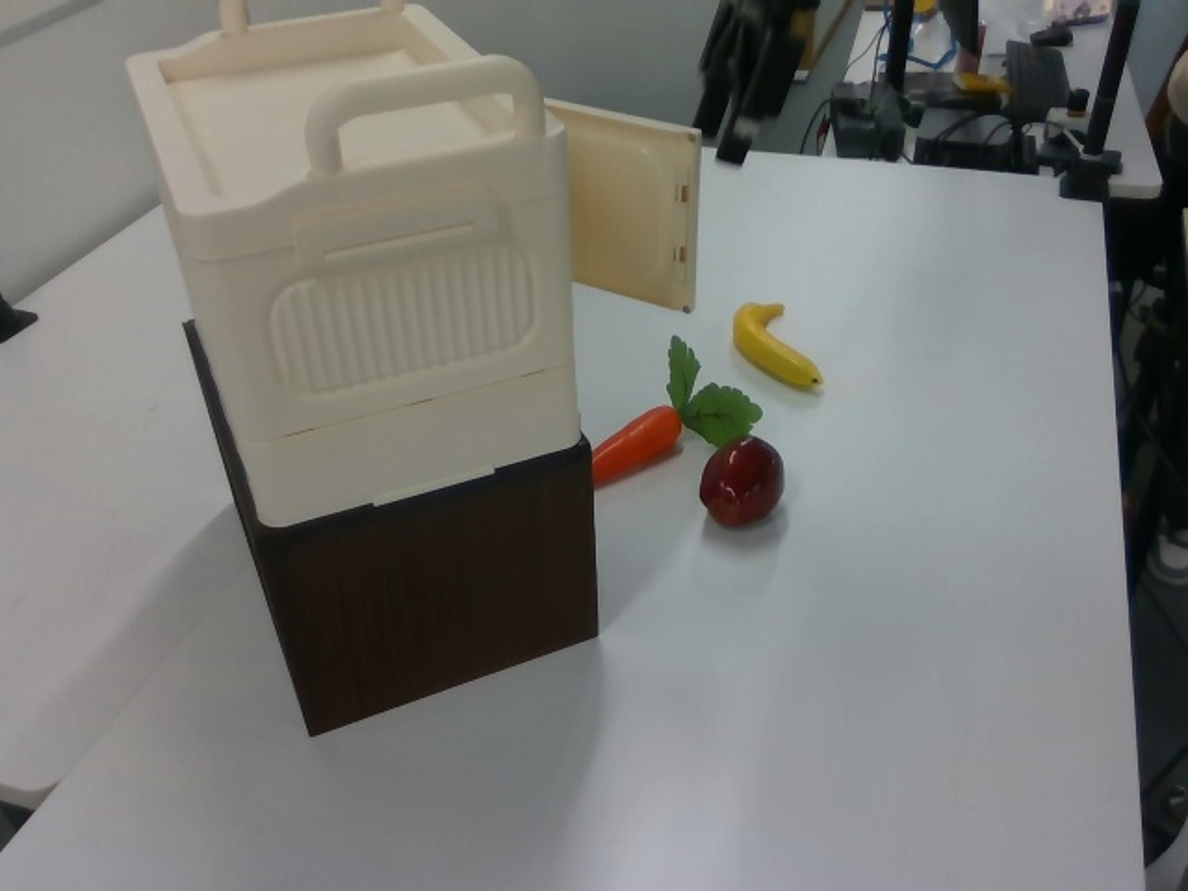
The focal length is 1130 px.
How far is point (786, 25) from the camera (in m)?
0.826
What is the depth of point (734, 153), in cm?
85.5
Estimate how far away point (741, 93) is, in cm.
83.7
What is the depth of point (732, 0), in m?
0.906
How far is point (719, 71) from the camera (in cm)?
91.7
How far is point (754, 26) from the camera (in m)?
0.839
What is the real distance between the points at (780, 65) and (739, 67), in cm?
3.6
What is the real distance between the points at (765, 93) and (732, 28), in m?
0.065
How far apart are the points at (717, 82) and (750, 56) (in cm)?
7.6
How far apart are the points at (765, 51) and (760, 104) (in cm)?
3.7
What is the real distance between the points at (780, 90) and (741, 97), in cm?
3.1
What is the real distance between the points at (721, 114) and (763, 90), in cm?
8.4
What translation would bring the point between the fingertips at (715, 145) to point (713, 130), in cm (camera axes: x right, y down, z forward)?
0.2, -2.1, 3.3
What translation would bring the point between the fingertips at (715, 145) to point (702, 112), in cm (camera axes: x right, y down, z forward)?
-0.8, -3.4, 2.4
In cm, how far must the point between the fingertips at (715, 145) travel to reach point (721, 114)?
4.3
